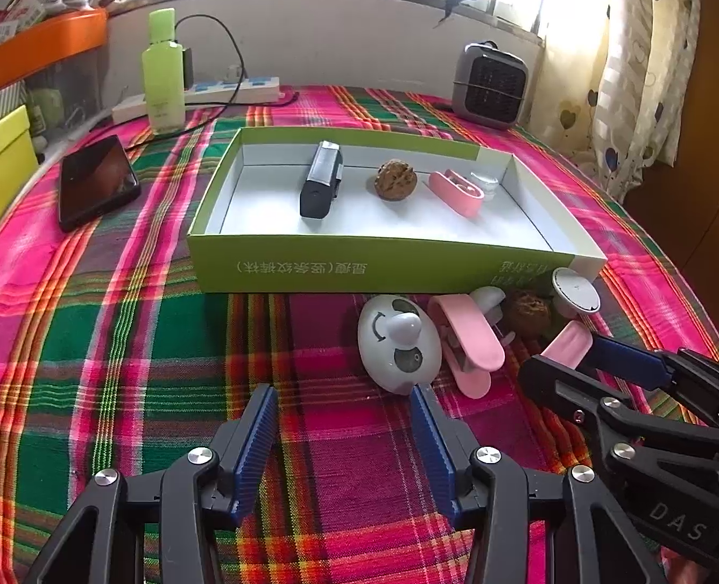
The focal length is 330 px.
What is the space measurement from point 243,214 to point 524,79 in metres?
0.479

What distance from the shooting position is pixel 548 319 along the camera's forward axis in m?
0.148

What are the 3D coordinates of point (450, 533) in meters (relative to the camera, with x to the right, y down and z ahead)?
(0.035, 0.088, 0.095)

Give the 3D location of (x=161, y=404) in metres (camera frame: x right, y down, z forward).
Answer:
(-0.081, 0.045, 0.113)

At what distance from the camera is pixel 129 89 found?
436 millimetres

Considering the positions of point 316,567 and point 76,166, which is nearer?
point 316,567

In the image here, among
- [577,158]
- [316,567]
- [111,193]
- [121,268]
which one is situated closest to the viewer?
[316,567]

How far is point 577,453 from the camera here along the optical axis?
0.119m

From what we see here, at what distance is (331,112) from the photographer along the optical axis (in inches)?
14.90

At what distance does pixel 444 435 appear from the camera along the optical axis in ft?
0.277

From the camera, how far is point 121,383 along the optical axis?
0.114 m

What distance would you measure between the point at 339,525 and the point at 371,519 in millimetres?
12

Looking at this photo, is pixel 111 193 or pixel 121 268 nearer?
pixel 121 268

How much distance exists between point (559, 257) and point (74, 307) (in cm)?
27.4

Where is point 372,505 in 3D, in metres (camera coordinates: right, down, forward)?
(0.005, 0.076, 0.100)

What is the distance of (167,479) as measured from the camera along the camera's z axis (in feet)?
0.196

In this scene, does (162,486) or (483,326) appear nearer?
(162,486)

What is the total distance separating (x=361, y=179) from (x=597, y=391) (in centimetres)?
21.6

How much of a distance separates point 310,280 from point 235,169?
12.7 cm

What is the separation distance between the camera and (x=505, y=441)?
12.2cm

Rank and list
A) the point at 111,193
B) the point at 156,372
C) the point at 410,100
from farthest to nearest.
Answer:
the point at 410,100, the point at 111,193, the point at 156,372

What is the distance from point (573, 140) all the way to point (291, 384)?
0.857 metres

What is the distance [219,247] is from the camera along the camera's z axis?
133 millimetres
